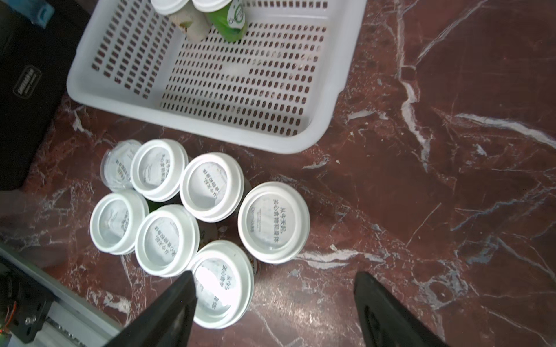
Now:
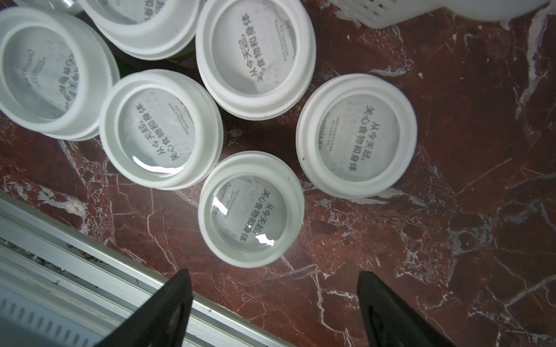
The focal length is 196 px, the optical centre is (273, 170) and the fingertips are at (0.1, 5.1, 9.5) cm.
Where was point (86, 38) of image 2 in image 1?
[134, 198]
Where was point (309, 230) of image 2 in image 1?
[288, 301]
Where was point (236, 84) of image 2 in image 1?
[202, 204]
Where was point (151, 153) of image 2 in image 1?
[161, 253]
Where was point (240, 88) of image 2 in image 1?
[204, 206]
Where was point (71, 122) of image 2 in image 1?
[123, 243]
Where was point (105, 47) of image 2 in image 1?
[143, 200]
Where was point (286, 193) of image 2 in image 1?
[232, 266]
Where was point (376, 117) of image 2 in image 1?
[281, 204]
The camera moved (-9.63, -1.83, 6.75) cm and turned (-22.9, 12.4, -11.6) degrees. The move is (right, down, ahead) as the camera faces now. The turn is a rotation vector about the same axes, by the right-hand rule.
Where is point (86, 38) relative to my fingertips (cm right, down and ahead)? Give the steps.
In image 1: (134, 198)
Lens distortion: small, but non-square pixels can throw off triangulation
Depth ~ 11.5 cm
Right of the camera ~ -11.0 cm
Down from the camera ~ -7.3 cm
Offset = (right, down, depth) - fingertips = (-11.0, -7.3, 11.5) - (0.1, 5.1, 9.5) = (-11.1, -12.4, 2.0) cm
Is that point where the fingertips would close? no
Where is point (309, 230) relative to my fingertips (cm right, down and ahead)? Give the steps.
In image 1: (288, 301)
Lens distortion: small
Without the rotation = (288, 301) rotated by (22.9, -12.4, 11.6) degrees = (230, 205)
Shift in x = 230 - 309 = -79 px
Pixels from centre = 230 - 273 = -43 px
Depth = (focal length * move right - pixels from centre * move ahead) / shift = (196 * (-9.63) - (-43) * 6.75) / (-79) = (-1887.48 - (-290.25)) / (-79) = -1597.23 / (-79) = 20.2 cm
Right of the camera ~ 3.7 cm
Down from the camera ~ 5.9 cm
Offset = (right, down, depth) - fingertips = (3.7, 5.9, 20.2) - (0.1, 5.1, 9.5) = (3.6, 0.8, 10.7) cm
Is that point where the fingertips would close? no
